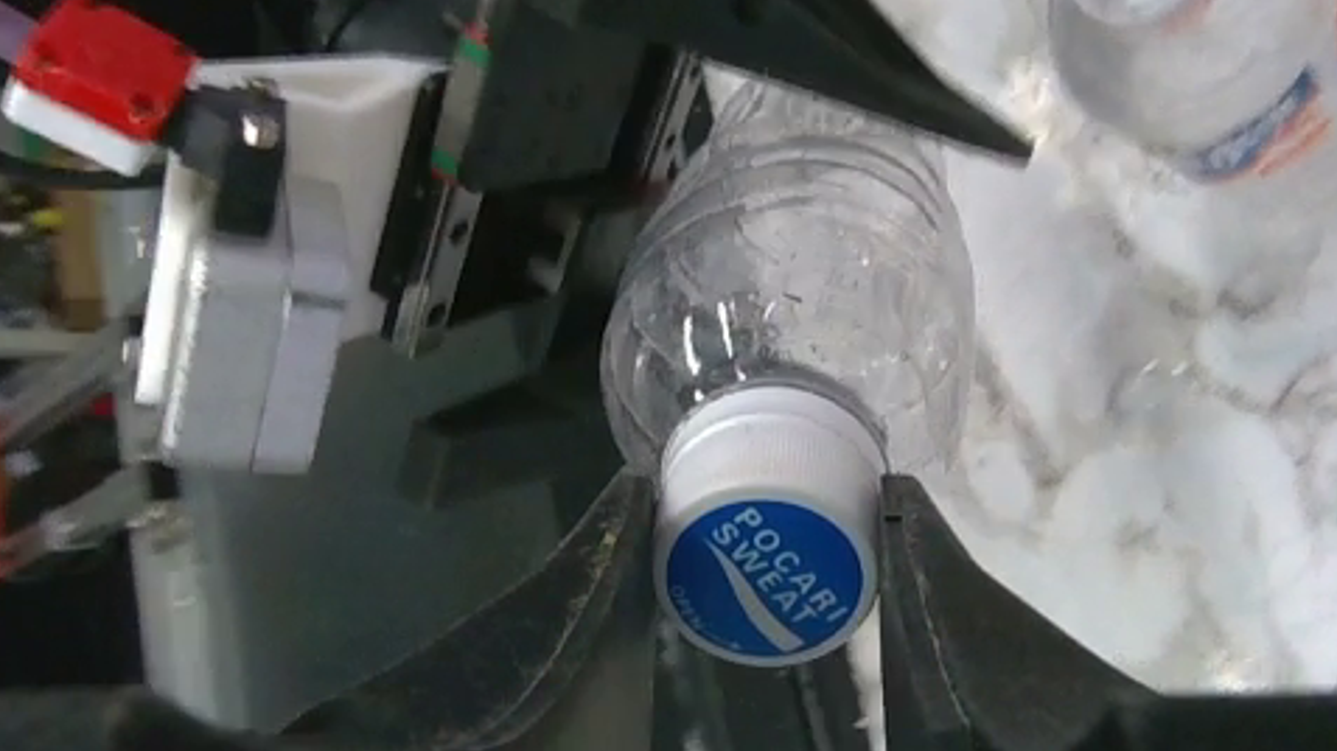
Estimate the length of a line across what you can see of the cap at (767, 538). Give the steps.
Actual size ≈ 3.6 cm
Edge pixels: (759, 665), (778, 388)
Apparent size = √((778 − 759)² + (665 − 388)²) = 278 px
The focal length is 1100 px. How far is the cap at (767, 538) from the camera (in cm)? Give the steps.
Distance from the camera = focal length × actual size / apparent size = 1100 × 3.6 / 278 = 14.2 cm
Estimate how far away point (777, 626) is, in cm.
14.0
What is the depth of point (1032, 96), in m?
0.450
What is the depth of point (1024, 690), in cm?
7.6
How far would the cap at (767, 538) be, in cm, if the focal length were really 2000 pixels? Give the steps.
Distance from the camera = focal length × actual size / apparent size = 2000 × 3.6 / 278 = 25.9 cm
